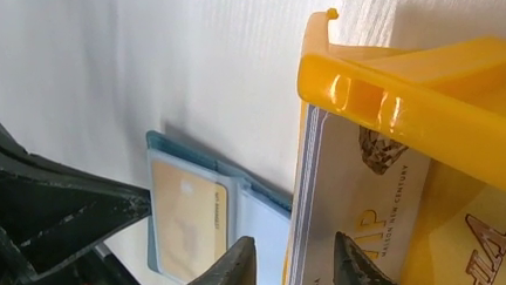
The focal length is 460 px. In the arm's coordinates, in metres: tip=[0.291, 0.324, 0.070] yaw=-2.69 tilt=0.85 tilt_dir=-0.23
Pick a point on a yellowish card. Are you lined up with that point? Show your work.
Yellowish card: at (191, 203)
Going straight down, the gripper lands at: (384, 196)
Error right in the image ≈ -0.100 m
Error up in the image ≈ -0.025 m
Image right, in the arm's axes = (cos(yaw), sin(yaw)) = (cos(-2.69), sin(-2.69)) = (-0.900, -0.436)
Image up, in the arm's axes = (-sin(yaw), cos(yaw)) = (0.436, -0.900)
Move = error right × image right + error up × image up = -0.100 × (-0.900, -0.436) + (-0.025) × (0.436, -0.900) = (0.079, 0.066) m
Goal = tip + move = (0.291, 0.324) + (0.079, 0.066) = (0.370, 0.390) m
Distance to move = √(0.079² + 0.066²) = 0.103 m
Lined up (within 0.02 m)? 0.103 ≥ 0.02, so no
